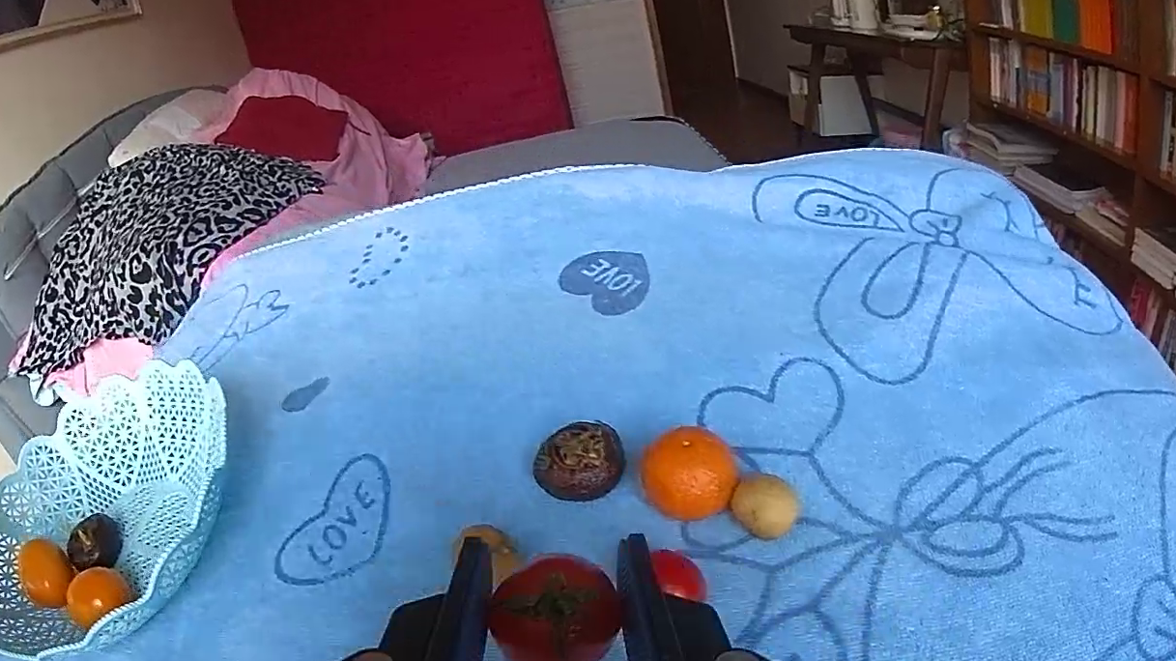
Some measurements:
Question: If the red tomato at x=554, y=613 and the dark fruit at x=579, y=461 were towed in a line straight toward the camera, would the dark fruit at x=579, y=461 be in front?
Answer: no

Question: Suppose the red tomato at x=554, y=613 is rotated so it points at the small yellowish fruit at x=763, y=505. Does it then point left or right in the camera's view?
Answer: right

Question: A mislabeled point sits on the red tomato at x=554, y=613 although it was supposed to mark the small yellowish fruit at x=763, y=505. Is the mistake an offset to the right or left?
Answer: left

